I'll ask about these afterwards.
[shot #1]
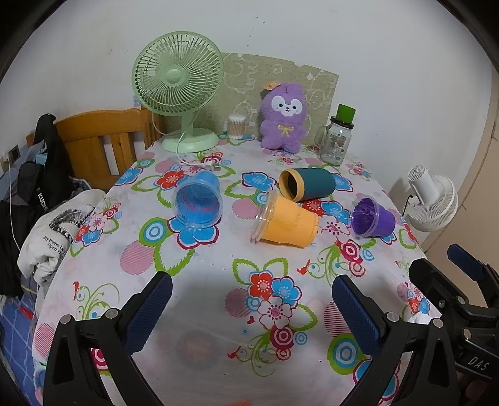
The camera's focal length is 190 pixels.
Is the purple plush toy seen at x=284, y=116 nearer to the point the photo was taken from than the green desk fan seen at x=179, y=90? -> no
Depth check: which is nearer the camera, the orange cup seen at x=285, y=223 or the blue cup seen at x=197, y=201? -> the orange cup
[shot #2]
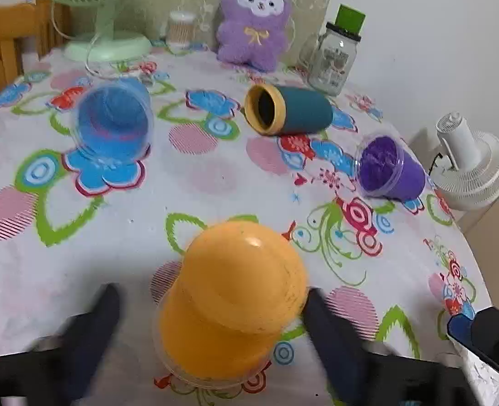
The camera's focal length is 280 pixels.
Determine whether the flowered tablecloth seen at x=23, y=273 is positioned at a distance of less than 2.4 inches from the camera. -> no
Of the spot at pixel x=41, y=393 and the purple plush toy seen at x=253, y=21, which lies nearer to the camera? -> the spot at pixel x=41, y=393
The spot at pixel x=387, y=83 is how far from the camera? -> 25.9 inches
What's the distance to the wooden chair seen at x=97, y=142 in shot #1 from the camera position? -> 21.5 inches
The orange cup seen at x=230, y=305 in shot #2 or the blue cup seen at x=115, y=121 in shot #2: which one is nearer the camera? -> the orange cup
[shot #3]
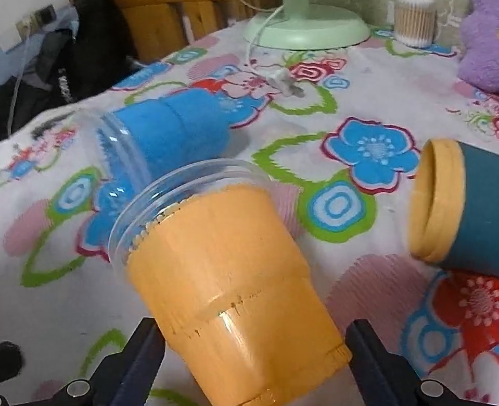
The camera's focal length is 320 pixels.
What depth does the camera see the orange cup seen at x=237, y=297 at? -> 3.5 inches
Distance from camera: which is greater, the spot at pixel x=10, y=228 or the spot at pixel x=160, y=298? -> the spot at pixel x=10, y=228
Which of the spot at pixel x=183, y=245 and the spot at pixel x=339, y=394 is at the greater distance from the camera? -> the spot at pixel x=339, y=394
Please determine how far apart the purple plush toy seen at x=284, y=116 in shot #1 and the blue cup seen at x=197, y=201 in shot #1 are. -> 13.9 inches
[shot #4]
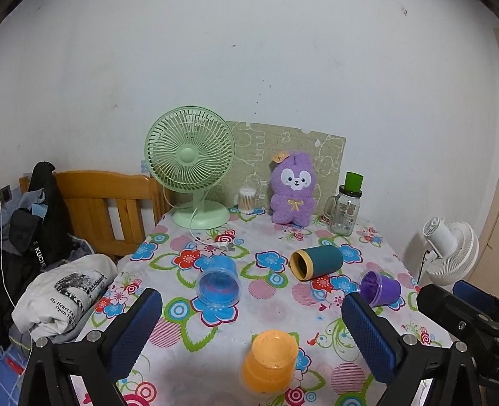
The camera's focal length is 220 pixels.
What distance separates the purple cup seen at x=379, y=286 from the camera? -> 12.3 inches
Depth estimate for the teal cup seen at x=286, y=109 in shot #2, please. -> 12.0 inches
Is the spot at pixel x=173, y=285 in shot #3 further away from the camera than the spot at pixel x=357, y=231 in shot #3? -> no
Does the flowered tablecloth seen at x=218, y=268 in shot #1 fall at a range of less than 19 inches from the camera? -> yes
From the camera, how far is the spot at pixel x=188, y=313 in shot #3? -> 3.5 inches
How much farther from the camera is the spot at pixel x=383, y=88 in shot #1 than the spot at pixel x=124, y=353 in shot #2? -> 12.3 inches
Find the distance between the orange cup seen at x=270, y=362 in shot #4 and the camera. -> 7.0 inches
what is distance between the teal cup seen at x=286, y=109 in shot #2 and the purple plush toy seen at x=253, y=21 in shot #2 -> 10.4 inches
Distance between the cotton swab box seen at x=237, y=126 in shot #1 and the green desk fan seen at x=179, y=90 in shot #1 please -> 9.7 inches
